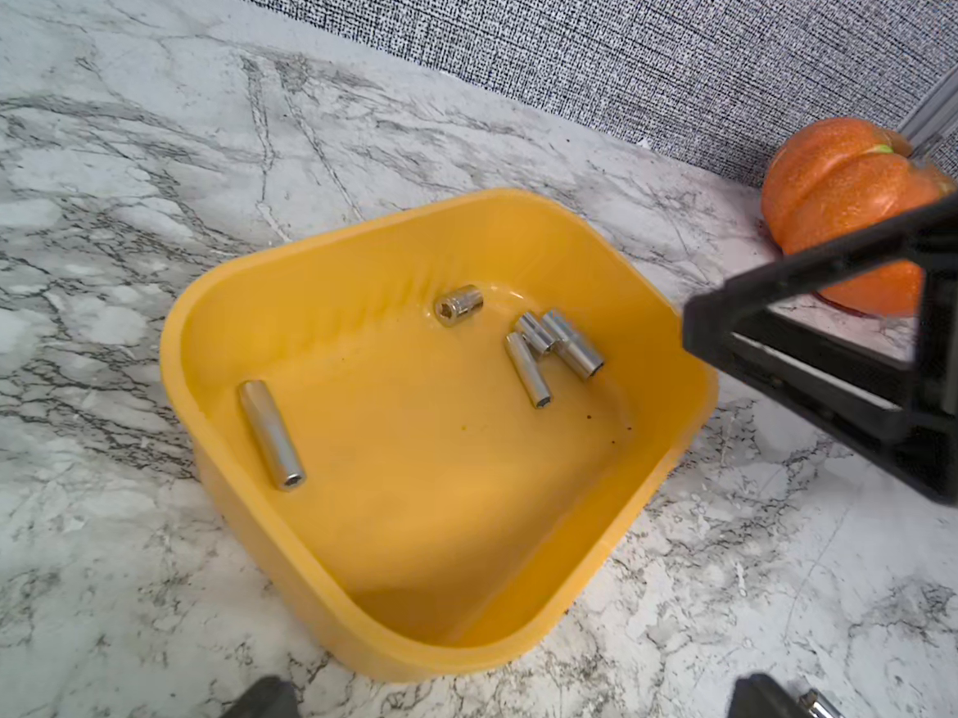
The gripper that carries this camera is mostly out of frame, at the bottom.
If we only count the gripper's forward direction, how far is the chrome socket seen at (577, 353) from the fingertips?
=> The chrome socket seen at (577, 353) is 22.9 cm ahead.
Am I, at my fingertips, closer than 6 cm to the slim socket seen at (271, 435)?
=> No
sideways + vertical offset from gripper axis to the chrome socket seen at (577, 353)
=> In the end effector's frame, pointing the fingers straight at the chrome socket seen at (577, 353) calls for a shift of 4.3 cm right and 4.0 cm down.
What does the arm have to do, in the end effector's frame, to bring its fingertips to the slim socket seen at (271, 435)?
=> The TCP reaches the slim socket seen at (271, 435) after a tool-frame translation of 9.1 cm left, 2.5 cm down and 12.2 cm forward.
